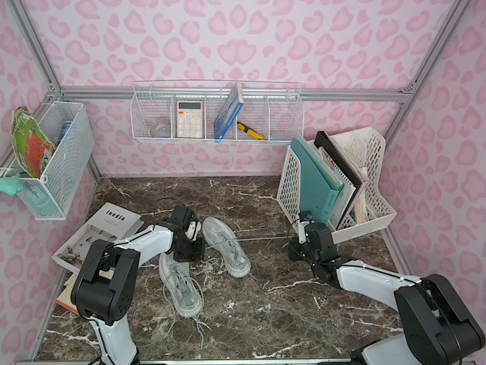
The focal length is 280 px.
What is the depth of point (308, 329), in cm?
83.5
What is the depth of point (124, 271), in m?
0.50
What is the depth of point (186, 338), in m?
0.82
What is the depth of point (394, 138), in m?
1.09
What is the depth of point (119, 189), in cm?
119.2
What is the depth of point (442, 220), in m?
0.88
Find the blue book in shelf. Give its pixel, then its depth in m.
(229, 111), 0.903 m
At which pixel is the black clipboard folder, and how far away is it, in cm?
(322, 140), 91.0 cm
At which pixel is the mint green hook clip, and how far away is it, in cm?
(11, 185), 63.9 cm
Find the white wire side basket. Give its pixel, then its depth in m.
(51, 196), 0.745 m
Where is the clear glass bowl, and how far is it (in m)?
(159, 130), 0.958 m
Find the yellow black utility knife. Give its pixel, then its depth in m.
(253, 132), 0.991 m
